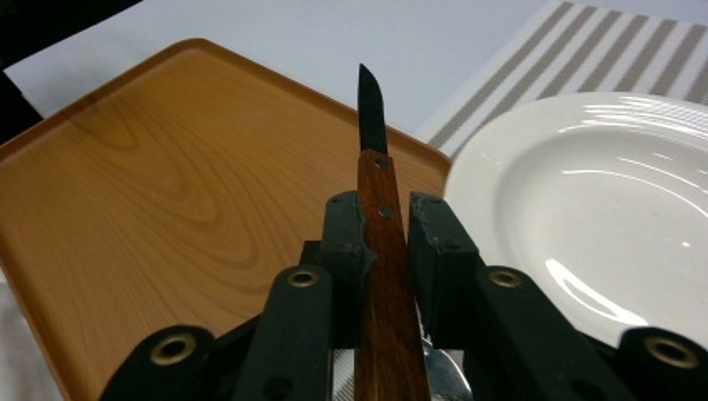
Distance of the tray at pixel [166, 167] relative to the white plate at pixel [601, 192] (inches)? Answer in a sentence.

In the real scene, the white plate at pixel [601, 192] and the tray at pixel [166, 167] are separated by 13.0in, point to point.

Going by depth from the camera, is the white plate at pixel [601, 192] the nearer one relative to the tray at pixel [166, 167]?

yes

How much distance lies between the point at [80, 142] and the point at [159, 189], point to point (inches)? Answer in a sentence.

The segment joining the point at [80, 142] and the point at [159, 189] has a length of 5.1in.

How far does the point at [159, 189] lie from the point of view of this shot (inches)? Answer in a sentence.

From the viewpoint of this photo, the point at [159, 189] is 11.7in away.

